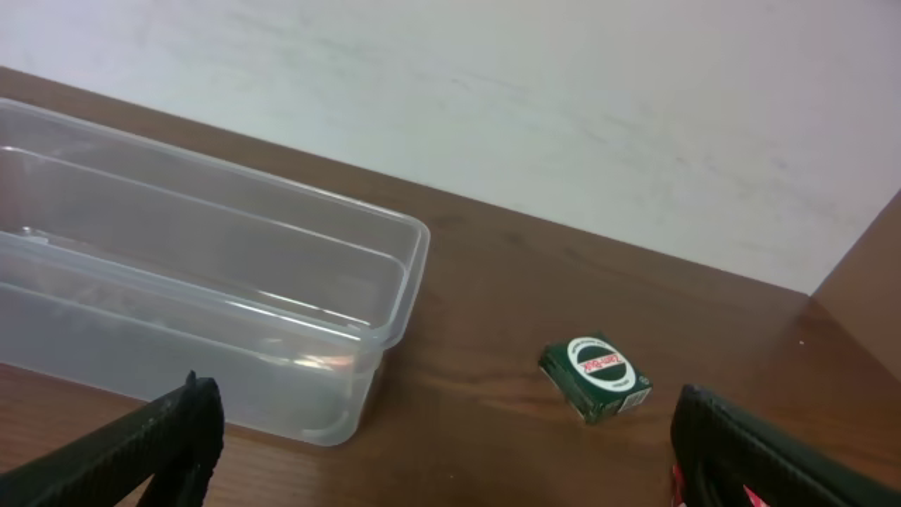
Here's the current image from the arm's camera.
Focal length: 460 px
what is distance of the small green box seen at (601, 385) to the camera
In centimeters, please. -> Somewhere near 33.5 cm.
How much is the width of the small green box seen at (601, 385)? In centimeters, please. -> Just about 6.1 cm.
